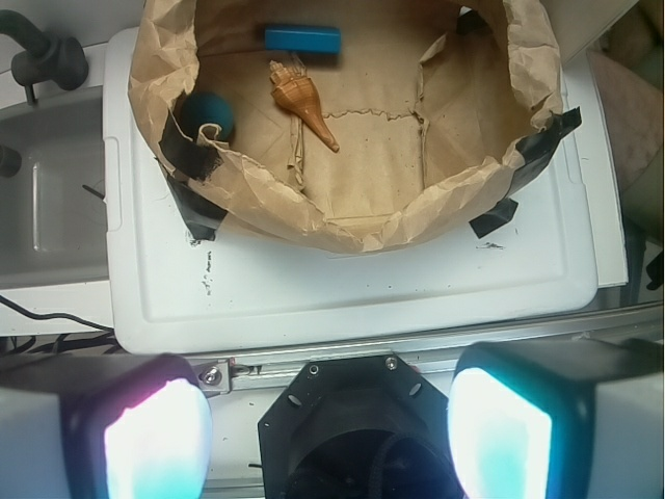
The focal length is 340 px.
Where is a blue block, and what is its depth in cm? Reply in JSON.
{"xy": [302, 40], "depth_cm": 26.9}
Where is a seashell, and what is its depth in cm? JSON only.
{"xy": [299, 99], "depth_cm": 26.8}
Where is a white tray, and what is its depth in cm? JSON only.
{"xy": [343, 292], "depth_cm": 28.3}
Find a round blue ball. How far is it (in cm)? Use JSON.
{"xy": [209, 113], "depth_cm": 27.2}
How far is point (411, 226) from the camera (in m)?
0.16
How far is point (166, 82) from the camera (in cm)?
18.0
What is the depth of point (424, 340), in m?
0.28
